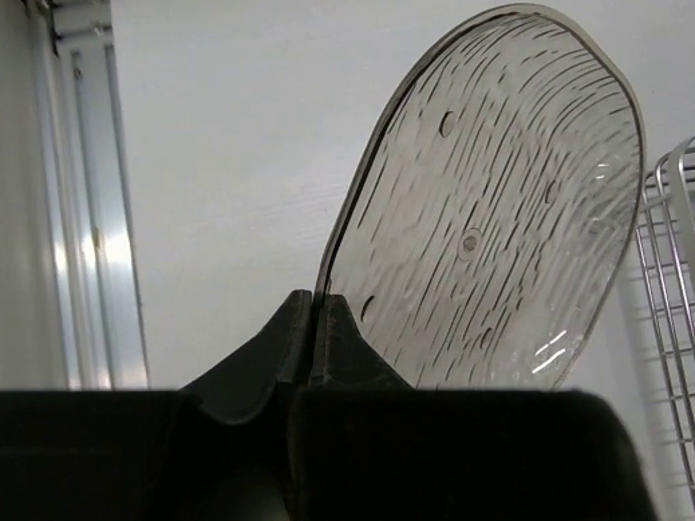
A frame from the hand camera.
Prompt: depth from camera for the surface at (x=639, y=381)
Give it in centimeters. No need to be exact.
Response: 39 centimetres.

Prompt: Could you work out the distance between the plate located at (x=494, y=201) and the surface at (x=44, y=181) (centimeters)? No need to be exact.
Response: 41 centimetres.

Prompt: Which sits in front relative to the camera, the plate located at (x=494, y=201) or the surface at (x=178, y=143)?
Response: The plate located at (x=494, y=201).

Prompt: What's the depth to the surface at (x=244, y=387) (centimeters)? No need to be exact.
Response: 8 centimetres.

Prompt: What's the straight distance from the surface at (x=97, y=339) over to the surface at (x=244, y=387) (centimeters)? No need to be exact.
Response: 39 centimetres.

Prompt: how far past the surface at (x=330, y=311) is the surface at (x=648, y=217), depth-wise
Give it in centimeters. No need to be exact.
Response: 27 centimetres.

Prompt: Estimate the distance between the camera and the surface at (x=44, y=181). Give it in centimeters. No need to be exact.
Response: 44 centimetres.

Prompt: distance from the surface at (x=648, y=217) to the surface at (x=330, y=311) (centimeters)? No need to be exact.
Response: 36 centimetres.

